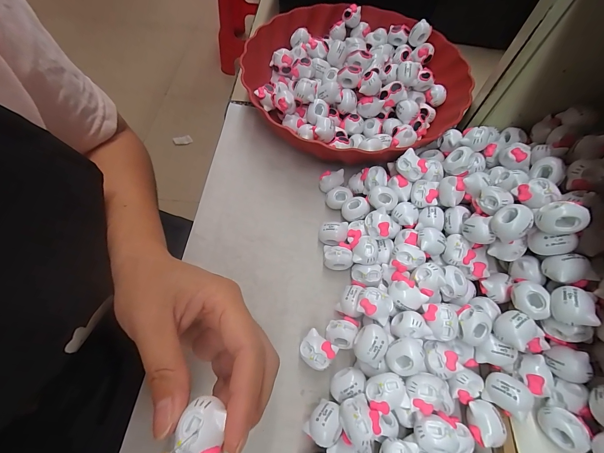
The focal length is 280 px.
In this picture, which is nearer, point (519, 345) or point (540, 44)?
point (519, 345)

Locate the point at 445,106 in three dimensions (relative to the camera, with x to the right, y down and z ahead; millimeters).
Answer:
(162, -136, 321)

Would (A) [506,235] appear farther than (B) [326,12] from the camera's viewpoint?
No

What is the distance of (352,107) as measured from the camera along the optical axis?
0.298 m

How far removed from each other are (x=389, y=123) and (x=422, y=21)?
0.446 feet

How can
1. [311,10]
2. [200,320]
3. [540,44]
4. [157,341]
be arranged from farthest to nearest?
1. [311,10]
2. [540,44]
3. [200,320]
4. [157,341]

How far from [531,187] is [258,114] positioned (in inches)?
10.68

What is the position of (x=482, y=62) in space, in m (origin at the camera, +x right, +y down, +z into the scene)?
(0.252, -0.230, 0.397)

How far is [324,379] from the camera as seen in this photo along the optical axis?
0.211m

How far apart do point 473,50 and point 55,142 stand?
0.495 meters

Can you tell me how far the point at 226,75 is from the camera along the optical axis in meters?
1.608

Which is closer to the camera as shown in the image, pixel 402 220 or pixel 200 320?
pixel 200 320

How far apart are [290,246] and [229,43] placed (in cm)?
160.4

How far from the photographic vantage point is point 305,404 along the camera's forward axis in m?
0.203

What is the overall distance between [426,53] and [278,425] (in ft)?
1.316

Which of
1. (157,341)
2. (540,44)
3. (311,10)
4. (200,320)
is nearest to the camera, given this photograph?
(157,341)

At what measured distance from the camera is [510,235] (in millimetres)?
192

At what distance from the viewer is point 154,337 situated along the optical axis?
13.9 cm

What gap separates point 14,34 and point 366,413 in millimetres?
313

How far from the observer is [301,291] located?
0.790ft

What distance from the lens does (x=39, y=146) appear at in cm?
16.2

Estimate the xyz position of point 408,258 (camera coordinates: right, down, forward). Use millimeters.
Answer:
(83, 25, 219)

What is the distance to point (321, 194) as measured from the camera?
0.951ft
